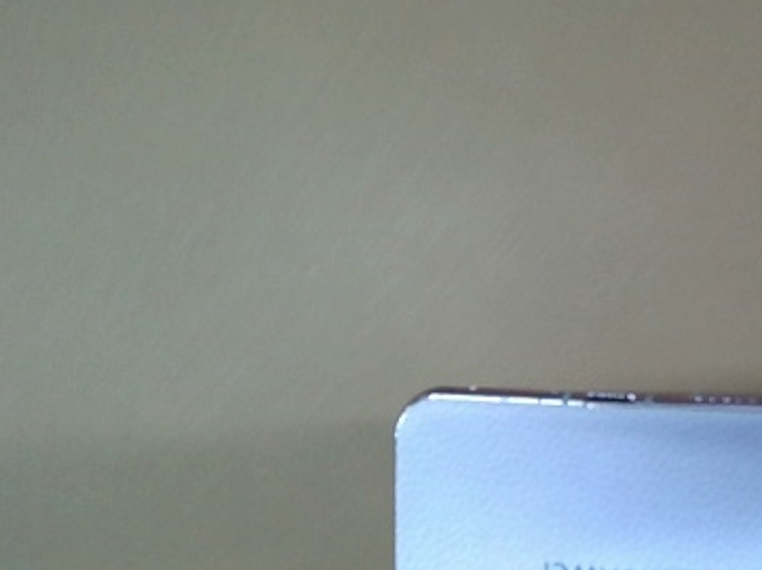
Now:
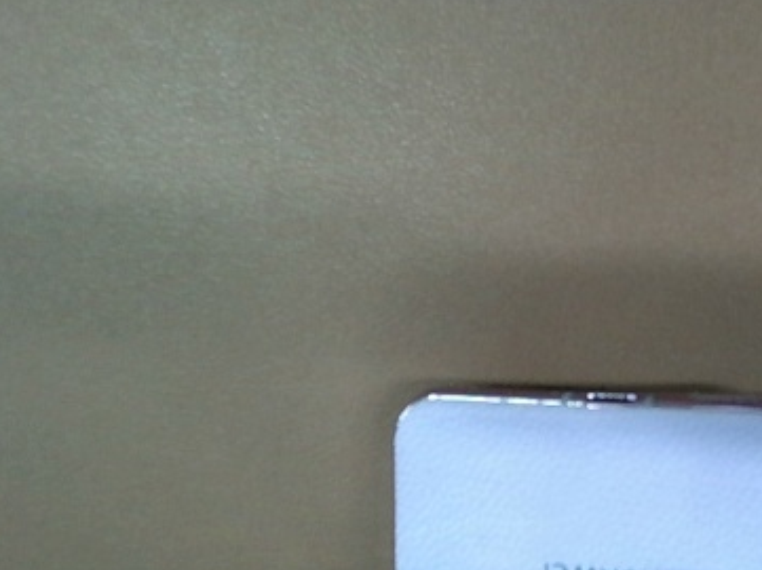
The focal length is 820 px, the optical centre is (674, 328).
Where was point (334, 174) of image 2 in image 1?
out of view
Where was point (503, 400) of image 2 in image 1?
moved
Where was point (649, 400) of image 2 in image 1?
moved
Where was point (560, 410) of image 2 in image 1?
moved
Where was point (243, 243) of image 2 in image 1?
out of view
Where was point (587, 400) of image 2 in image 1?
moved
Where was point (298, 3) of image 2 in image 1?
out of view
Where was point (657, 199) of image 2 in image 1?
out of view
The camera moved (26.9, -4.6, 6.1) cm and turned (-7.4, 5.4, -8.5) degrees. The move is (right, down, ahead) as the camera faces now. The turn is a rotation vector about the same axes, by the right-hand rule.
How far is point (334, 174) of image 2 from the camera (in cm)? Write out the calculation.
Match in image 1: out of view, so can't triangulate
Estimated depth ≈ 14.8 cm
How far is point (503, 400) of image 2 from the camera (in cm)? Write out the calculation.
Match in image 1: it moved, so can't triangulate
Estimated depth ≈ 13.7 cm
